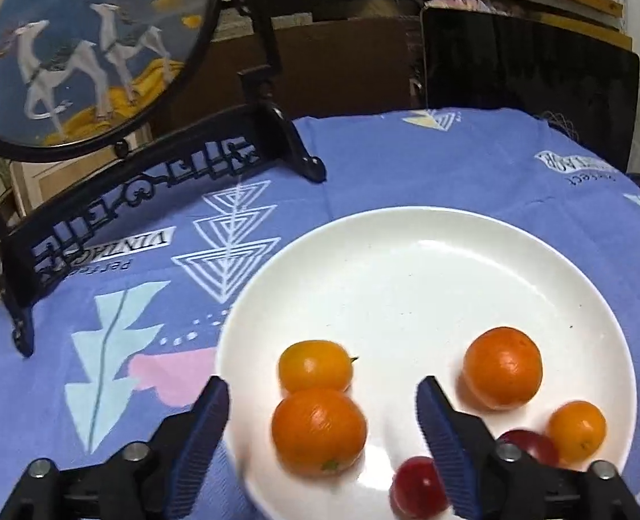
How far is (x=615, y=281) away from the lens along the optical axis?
227 millimetres

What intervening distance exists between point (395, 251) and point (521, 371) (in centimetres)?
13.9

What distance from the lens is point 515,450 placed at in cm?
6.8

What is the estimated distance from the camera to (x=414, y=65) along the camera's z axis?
0.960m

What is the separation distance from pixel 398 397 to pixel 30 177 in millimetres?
1402

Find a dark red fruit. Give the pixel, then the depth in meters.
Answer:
(535, 442), 0.119 meters

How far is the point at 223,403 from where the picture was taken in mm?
107

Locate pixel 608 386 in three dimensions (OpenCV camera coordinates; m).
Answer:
(0.178, 0.071, 0.149)

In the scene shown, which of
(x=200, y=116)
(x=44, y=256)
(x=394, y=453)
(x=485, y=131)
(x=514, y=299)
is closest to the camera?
(x=394, y=453)

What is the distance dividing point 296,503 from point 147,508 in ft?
0.332

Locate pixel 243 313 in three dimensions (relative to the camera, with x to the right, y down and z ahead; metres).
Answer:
(-0.047, 0.032, 0.210)

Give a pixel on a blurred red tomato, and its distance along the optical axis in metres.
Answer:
(416,488), 0.121 metres

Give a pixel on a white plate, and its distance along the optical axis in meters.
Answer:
[412,273], 0.254 meters

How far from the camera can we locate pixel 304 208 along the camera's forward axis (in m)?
0.359

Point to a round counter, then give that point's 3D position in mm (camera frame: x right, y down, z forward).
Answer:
(441, 159), at (149, -126, 405)

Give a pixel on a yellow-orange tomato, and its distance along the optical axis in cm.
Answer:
(316, 366), 17.0 cm

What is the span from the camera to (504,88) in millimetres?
914

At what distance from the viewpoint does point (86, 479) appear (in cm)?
6.0

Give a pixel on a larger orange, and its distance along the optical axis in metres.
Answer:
(320, 432), 0.136 metres

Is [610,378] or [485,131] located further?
[485,131]

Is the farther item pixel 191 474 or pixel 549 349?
pixel 549 349

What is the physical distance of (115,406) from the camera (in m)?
0.204

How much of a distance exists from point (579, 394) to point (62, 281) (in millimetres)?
488
